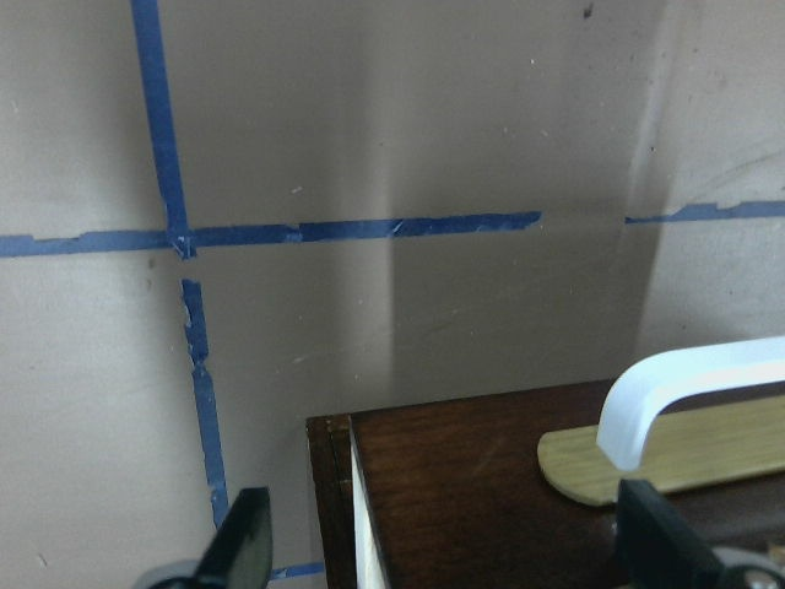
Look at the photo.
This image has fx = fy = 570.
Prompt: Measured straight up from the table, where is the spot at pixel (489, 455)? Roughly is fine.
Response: It's 0.10 m up.

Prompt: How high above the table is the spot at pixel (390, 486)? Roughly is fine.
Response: It's 0.11 m up.

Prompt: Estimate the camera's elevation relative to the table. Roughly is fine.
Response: The camera is at 0.27 m.

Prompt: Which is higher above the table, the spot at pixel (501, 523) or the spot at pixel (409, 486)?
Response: The spot at pixel (501, 523) is higher.

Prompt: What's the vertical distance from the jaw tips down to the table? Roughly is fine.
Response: The drop is 0.16 m.

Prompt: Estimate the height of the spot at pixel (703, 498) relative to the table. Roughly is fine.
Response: It's 0.15 m up.

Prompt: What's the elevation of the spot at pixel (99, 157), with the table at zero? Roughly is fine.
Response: It's 0.00 m up.

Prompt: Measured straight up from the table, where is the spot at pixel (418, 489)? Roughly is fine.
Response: Its height is 0.11 m.

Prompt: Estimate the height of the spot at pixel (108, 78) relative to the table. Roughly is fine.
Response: It's 0.00 m up.

